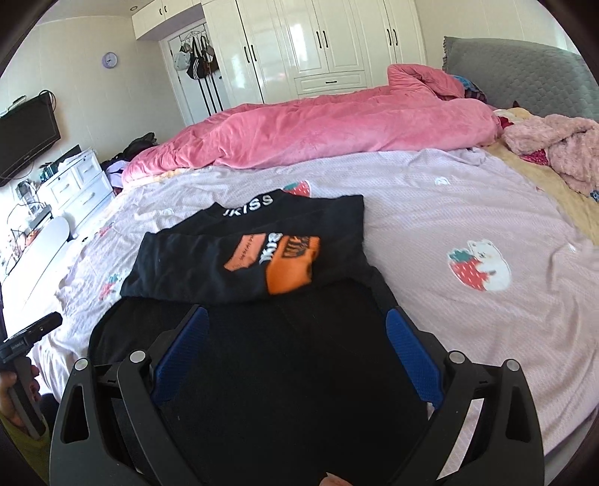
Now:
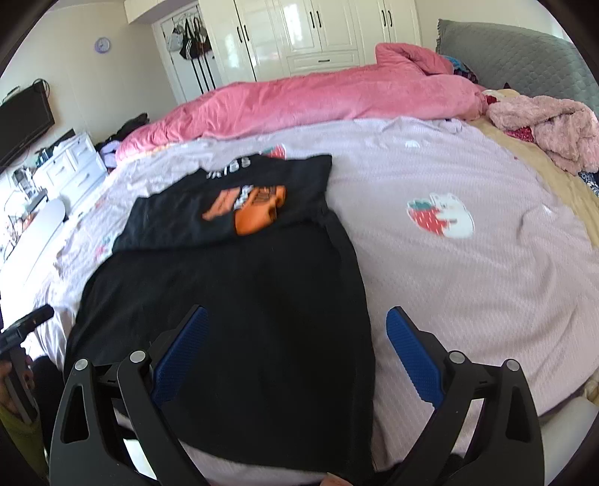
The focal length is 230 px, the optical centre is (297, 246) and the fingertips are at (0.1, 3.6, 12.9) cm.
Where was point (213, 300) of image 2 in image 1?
[246, 372]
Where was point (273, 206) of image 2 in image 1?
[309, 262]
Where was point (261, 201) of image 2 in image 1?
[293, 254]
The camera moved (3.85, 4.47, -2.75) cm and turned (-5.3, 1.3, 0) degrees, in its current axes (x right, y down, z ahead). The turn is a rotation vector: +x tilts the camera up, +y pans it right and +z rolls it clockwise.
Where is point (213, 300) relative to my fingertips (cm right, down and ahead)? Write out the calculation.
Match in image 1: (246, 372)
Lens distortion: too large to triangulate
Depth by eye ≈ 21.6 cm
Right of the camera ≈ -8.4 cm
Down from the camera ≈ 5.4 cm
Offset = (right, down, depth) − fingertips = (-8.4, 5.4, 21.6) − (0.1, 3.6, 12.9) = (-8.5, 1.8, 8.7) cm
Between the fingers? no
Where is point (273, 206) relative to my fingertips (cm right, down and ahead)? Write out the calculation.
Match in image 1: (309, 262)
Lens distortion: small
Without the rotation = (309, 262) rotated by (5.3, -1.3, 0) degrees = (304, 241)
Shift in y = 241 − 206 = 35 px
Pixels from centre = 241 − 246 = -5 px
Depth = (focal length × move down − pixels from centre × move ahead) / shift = (230 × 4.47 − (-5) × (-2.75)) / 35 = (1028.1 − 13.75) / 35 = 1014.35 / 35 = 29.0 cm
Right of the camera = (x − centre x) × depth / focal length = (273 − 297) × 29.0 / 230 = -3.0 cm
Down from the camera = (y − centre y) × depth / focal length = (206 − 246) × 29.0 / 230 = -5.0 cm
Offset = (right, down, depth) − fingertips = (-3.0, -5.0, 29.0) − (0.1, 3.6, 12.9) = (-3.1, -8.6, 16.1) cm
Between the fingers? no
